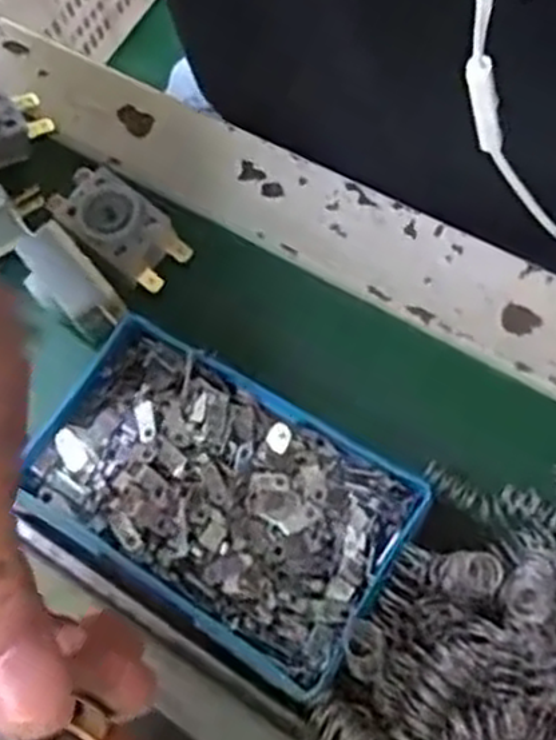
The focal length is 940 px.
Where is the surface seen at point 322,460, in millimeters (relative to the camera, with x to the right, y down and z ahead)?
(14, 27, 301)

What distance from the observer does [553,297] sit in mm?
324

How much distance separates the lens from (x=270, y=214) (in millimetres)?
347

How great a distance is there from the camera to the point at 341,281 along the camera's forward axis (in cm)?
33.6

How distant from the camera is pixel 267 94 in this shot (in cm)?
36.0

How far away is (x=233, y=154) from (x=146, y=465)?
0.421 feet

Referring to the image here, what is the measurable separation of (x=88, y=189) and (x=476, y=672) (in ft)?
0.669

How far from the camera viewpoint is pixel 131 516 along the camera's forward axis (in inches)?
11.75

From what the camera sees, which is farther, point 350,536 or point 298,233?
point 298,233

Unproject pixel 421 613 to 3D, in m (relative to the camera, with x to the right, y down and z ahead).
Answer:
(0.039, 0.066, 0.271)

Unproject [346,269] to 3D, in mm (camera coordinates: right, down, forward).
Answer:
(24, -37, 336)

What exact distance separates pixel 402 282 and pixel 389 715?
13.9 cm

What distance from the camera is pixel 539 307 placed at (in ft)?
1.061

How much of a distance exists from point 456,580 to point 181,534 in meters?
0.083

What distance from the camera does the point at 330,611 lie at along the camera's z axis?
0.284 m

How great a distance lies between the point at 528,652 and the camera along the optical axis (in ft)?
0.874

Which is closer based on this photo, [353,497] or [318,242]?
[353,497]

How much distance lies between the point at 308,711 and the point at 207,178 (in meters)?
0.191

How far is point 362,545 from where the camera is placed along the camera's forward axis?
290mm
